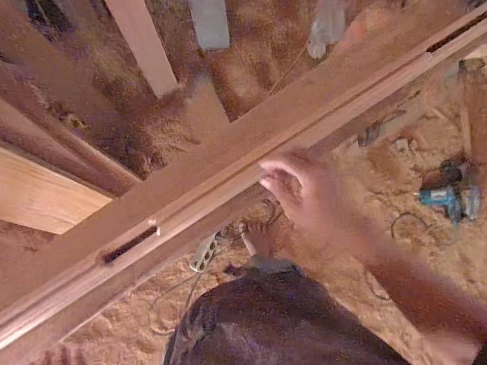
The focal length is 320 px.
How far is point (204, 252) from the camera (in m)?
1.273
